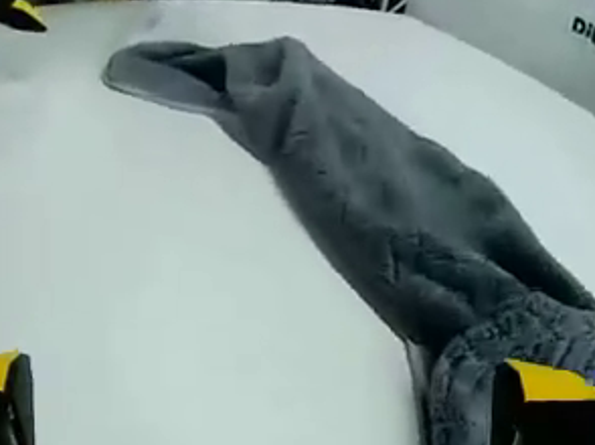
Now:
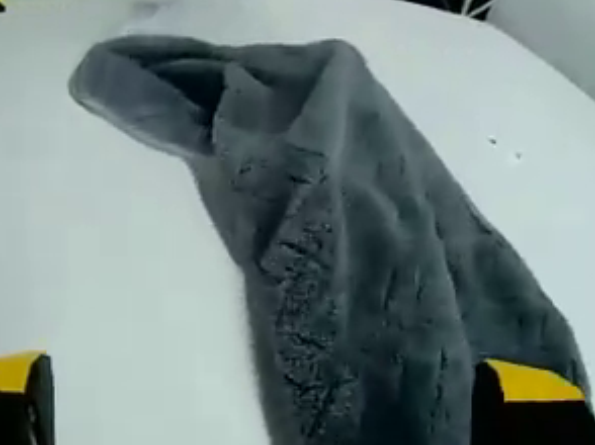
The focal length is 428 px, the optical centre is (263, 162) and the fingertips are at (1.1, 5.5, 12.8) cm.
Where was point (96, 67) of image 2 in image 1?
[126, 66]
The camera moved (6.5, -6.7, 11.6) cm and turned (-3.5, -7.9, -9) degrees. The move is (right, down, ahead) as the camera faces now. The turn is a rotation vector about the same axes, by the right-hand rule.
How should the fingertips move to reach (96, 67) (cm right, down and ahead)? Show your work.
Same point in image 1: (126, 66)
Lens distortion: large, but it has little effect on this depth
Corrected for the turn = (126, 66) rotated by (3.5, 7.9, 9) degrees = (205, 26)
Disparity in x = 205 - 96 = 109 px
Pixels from centre = 205 - 263 = -58 px
Depth = (focal length · move right - pixels from centre · move ahead) / disparity = (428 · 6.5 - (-58) · 11.6) / 109 = (2782 - (-672.8)) / 109 = 3454.8 / 109 = 31.7 cm
Right of the camera ≈ -13.4 cm
Down from the camera ≈ -7.6 cm
From the fingertips = (right, down, depth) - fingertips = (-13.4, -7.6, 31.7) - (1.1, 5.5, 12.8) = (-14.5, -13.1, 18.9) cm
Would the fingertips close on that exact spot? no
